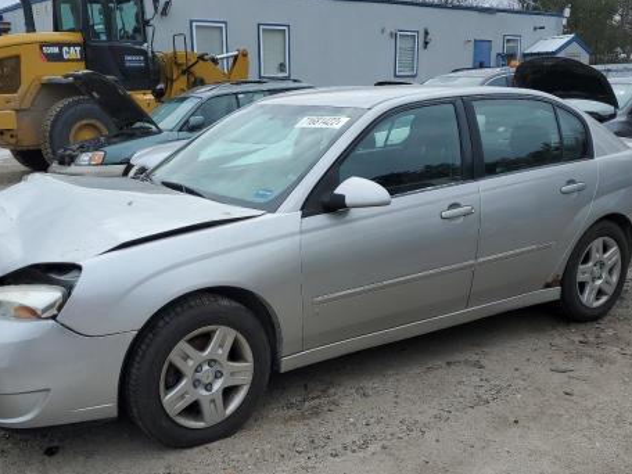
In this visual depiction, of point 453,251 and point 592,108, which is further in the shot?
point 592,108

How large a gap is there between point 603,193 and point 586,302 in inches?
28.7

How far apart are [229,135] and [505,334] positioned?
2189mm

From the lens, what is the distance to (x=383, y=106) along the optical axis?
3831 mm

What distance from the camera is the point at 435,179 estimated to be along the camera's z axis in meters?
3.93

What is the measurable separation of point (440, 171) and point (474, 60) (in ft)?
73.5

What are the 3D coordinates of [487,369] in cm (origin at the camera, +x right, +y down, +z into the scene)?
(99, 77, 412)

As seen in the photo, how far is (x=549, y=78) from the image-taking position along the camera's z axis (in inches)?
327

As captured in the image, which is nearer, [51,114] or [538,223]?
[538,223]

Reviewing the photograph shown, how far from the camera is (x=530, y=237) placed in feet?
14.0

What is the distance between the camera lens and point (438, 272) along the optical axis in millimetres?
3864

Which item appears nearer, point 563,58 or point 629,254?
point 629,254

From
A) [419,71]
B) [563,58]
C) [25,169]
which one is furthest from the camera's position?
[419,71]

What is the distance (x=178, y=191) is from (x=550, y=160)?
2.31 meters

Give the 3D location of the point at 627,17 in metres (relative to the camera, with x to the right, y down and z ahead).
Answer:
(23.04, -16.26, 54.25)

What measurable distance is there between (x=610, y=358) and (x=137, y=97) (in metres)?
9.54

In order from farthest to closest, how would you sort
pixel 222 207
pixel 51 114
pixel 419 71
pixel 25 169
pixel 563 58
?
pixel 419 71 > pixel 25 169 > pixel 51 114 > pixel 563 58 > pixel 222 207

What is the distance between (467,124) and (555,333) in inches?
61.3

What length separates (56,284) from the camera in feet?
9.20

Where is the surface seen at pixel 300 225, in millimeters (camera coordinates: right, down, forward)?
(-76, -55, 3353)

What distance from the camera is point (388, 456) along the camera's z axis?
3154mm

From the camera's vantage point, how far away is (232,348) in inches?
127

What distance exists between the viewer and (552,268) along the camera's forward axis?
14.7ft
